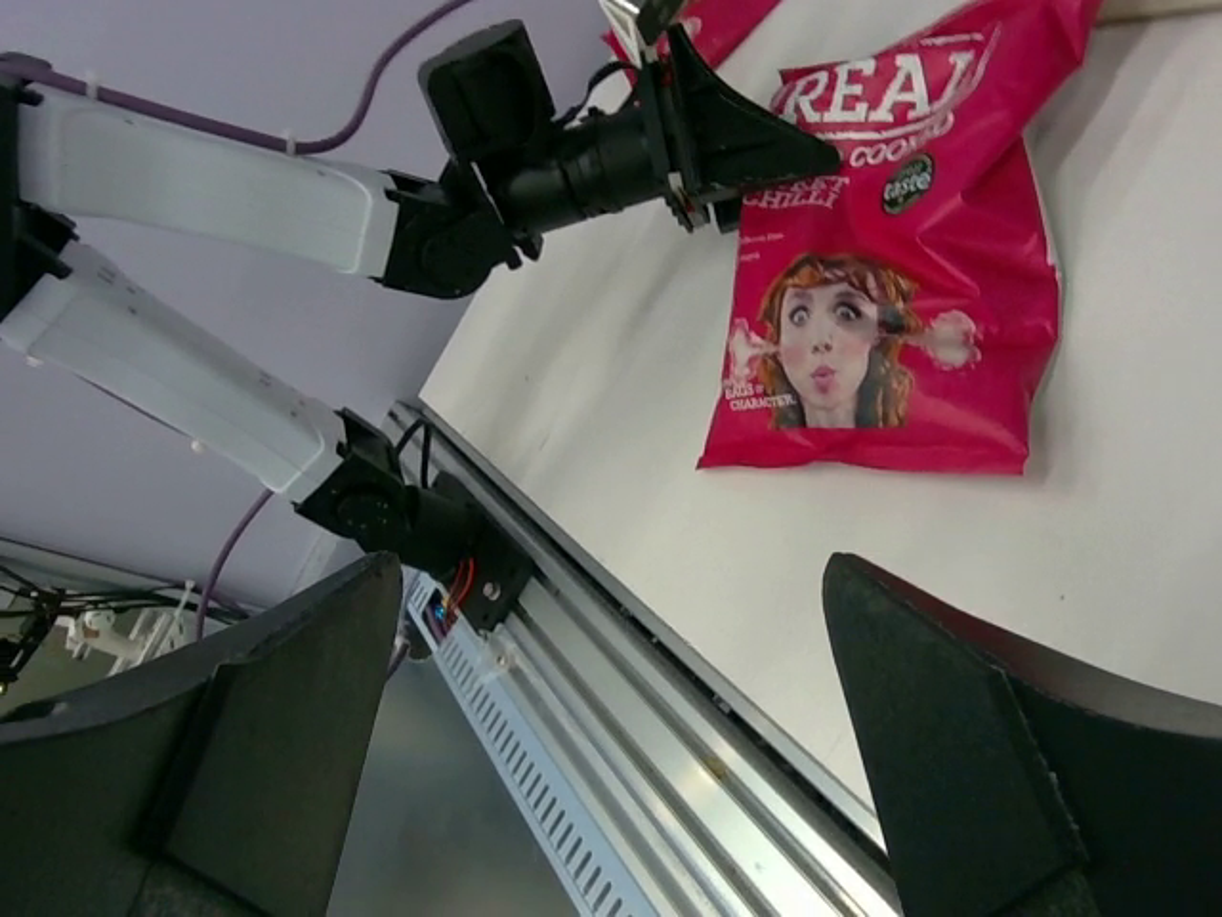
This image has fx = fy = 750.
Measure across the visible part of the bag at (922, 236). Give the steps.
Physical size ≈ 16.5 cm
Edge pixels: (744, 214), (1050, 252)
Apparent size = √((1050 - 744)² + (252 - 214)²) = 308 px
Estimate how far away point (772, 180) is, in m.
0.428
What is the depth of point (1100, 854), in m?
0.065
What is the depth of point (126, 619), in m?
1.243
